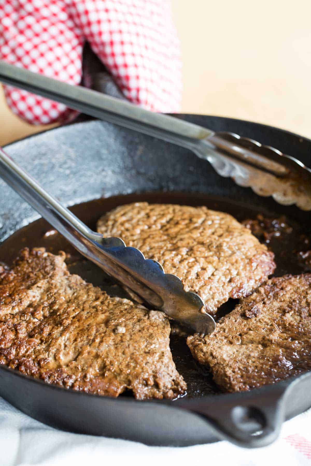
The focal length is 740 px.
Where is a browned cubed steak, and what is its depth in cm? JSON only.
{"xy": [194, 247], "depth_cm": 57.6}
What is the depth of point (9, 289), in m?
0.549
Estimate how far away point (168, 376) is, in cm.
47.5
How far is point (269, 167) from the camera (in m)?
0.623
